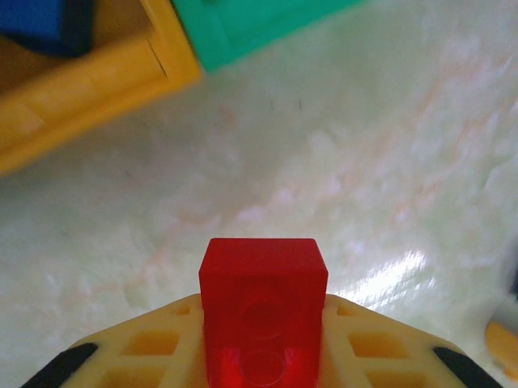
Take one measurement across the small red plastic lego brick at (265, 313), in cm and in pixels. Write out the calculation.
True size ≈ 2.9 cm
Edges: (204, 313), (320, 313)
Size in the image = 320 − 204 = 116 px
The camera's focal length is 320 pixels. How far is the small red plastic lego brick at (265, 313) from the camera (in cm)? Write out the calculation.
Depth = focal length × true size ÷ size in the image = 320 × 2.9 ÷ 116 = 8.0 cm
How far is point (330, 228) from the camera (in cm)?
19.0
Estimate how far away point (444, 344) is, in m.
0.064
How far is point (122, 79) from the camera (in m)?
0.143
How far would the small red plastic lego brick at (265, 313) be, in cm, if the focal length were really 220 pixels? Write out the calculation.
Depth = focal length × true size ÷ size in the image = 220 × 2.9 ÷ 116 = 5.5 cm
